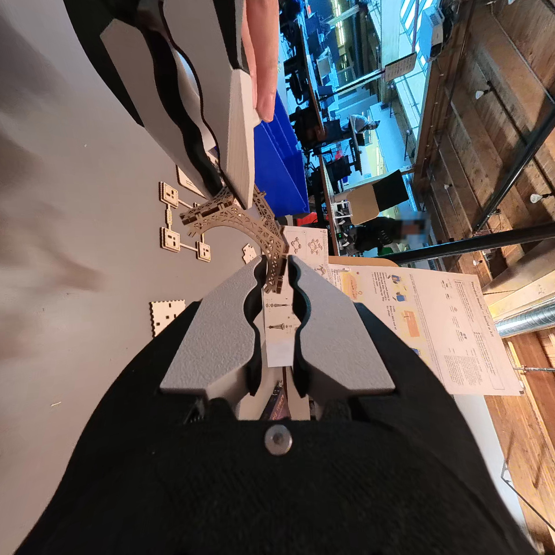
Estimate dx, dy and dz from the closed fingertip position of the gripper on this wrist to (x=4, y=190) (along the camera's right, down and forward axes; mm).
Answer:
(-179, -43, 0)

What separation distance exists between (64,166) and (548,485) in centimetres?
745.0

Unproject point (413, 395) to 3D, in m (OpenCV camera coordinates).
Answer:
(0.036, 0.031, 0.062)

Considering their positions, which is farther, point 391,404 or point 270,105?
point 270,105

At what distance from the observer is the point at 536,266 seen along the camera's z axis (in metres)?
2.83

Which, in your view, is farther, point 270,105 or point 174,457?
point 270,105

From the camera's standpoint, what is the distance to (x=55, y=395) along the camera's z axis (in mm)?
157

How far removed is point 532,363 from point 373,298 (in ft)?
18.15

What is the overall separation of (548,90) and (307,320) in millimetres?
4956

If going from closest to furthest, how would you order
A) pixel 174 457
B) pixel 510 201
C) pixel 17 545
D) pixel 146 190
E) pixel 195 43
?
pixel 174 457 < pixel 195 43 < pixel 17 545 < pixel 146 190 < pixel 510 201

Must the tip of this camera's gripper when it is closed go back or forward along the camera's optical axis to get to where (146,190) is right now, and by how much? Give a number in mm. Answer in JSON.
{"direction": "forward", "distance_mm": 108}

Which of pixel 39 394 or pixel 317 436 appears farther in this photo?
pixel 39 394

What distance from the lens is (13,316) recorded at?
5.74 inches

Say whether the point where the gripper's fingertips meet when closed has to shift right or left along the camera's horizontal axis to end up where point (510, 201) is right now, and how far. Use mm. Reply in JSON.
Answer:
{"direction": "right", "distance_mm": 3825}

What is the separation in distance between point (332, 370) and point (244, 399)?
0.34m

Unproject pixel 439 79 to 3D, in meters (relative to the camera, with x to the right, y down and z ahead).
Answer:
(3.235, -3.937, 4.640)

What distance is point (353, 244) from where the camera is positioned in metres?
2.42

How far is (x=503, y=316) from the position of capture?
3901mm

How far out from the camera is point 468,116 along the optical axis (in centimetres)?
444.2

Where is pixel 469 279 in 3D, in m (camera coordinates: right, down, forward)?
(0.507, 0.006, 0.616)

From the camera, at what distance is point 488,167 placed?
13.368 feet

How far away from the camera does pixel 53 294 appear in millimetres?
166

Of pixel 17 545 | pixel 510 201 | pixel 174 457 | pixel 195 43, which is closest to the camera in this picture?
pixel 174 457

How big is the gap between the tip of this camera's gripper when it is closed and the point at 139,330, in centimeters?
16.2

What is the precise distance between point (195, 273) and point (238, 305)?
238 mm

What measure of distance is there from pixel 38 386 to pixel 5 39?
0.25m

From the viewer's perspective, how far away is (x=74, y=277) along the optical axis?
0.18 m
